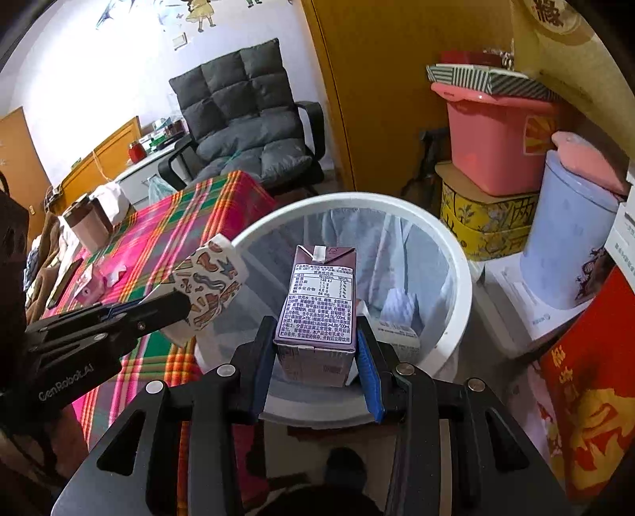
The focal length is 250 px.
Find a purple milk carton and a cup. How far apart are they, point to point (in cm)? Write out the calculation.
Purple milk carton: pixel (317, 301), depth ≈ 11.5 cm
Cup: pixel (210, 286), depth ≈ 15.6 cm
Gap in the image plane ≈ 7.1 cm
Depth gap = 15.6 - 11.5 = 4.1 cm
Distance = sqrt(gap in the image plane^2 + depth gap^2) = sqrt(7.1^2 + 4.1^2) = 8.2 cm
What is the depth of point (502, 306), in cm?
36.6
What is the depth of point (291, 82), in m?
1.01
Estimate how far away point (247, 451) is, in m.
0.19
